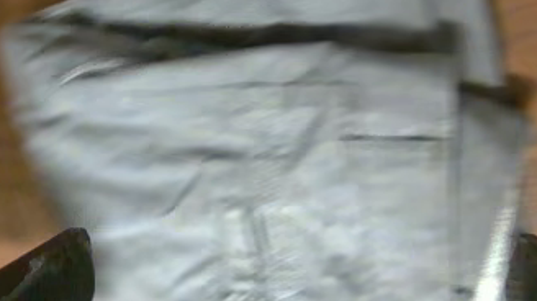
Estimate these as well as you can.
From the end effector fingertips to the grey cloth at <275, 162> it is 6.9 in.
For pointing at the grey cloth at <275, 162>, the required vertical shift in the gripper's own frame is down.
